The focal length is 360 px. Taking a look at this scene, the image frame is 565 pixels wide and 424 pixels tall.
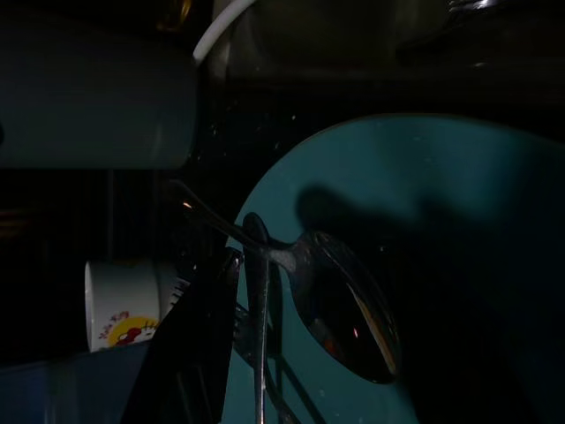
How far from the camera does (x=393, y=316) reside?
3.24 inches

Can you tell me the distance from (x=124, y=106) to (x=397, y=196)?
0.239m

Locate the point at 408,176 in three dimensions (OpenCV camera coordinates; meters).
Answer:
(0.034, -0.009, 0.099)

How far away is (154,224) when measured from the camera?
1.404 ft

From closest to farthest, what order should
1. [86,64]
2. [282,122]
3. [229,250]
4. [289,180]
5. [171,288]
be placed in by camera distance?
1. [229,250]
2. [289,180]
3. [282,122]
4. [86,64]
5. [171,288]

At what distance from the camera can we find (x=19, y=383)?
348 mm

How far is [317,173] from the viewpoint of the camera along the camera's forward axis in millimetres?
125

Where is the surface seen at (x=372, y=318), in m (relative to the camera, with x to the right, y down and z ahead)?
(0.022, 0.027, 0.090)

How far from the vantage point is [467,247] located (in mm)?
87

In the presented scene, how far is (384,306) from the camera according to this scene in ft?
0.282

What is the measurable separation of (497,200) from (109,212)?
16.26 inches

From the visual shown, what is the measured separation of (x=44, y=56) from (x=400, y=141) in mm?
251

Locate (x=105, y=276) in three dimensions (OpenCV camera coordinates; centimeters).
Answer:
(-16.2, 6.1, 32.5)

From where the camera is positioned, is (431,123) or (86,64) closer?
(431,123)

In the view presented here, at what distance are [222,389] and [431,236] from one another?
6.3 cm

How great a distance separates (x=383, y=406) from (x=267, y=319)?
5.5cm

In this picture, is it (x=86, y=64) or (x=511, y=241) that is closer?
(x=511, y=241)

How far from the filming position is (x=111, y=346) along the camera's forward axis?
0.331 meters

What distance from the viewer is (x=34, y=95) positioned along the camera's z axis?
9.32 inches

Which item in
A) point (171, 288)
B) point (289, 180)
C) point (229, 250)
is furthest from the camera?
point (171, 288)

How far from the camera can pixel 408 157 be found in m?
0.098

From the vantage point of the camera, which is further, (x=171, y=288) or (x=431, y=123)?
(x=171, y=288)
